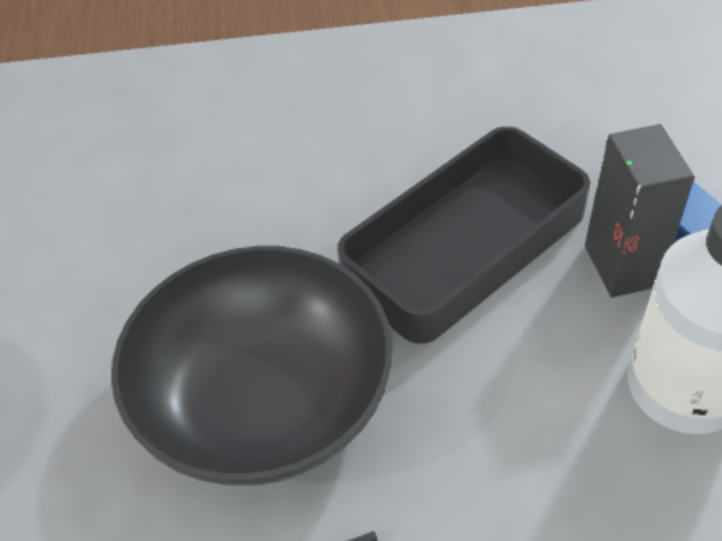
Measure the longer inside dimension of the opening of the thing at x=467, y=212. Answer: 13 centimeters
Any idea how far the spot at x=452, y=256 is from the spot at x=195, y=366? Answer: 15 centimeters
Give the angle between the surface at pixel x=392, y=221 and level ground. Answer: 89°
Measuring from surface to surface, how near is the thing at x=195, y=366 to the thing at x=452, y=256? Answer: 1 centimeter
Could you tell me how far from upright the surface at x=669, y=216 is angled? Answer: 0°
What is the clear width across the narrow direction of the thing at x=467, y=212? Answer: 6 centimeters
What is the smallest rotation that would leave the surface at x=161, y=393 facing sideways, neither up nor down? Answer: 51°
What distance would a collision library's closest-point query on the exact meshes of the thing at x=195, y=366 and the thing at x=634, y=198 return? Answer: 12 centimeters
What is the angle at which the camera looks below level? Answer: 51°
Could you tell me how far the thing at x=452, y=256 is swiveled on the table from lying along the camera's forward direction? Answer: 51°
